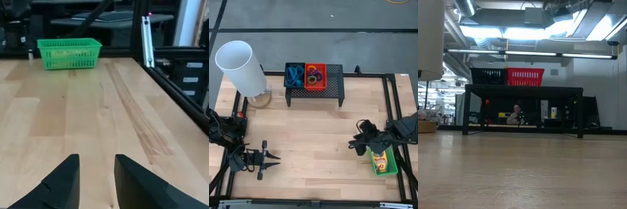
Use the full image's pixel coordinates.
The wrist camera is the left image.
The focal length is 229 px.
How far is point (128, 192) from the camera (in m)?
0.085
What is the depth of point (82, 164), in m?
0.250
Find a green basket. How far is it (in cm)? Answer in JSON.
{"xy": [68, 53], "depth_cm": 53.8}
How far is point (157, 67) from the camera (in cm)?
61.8
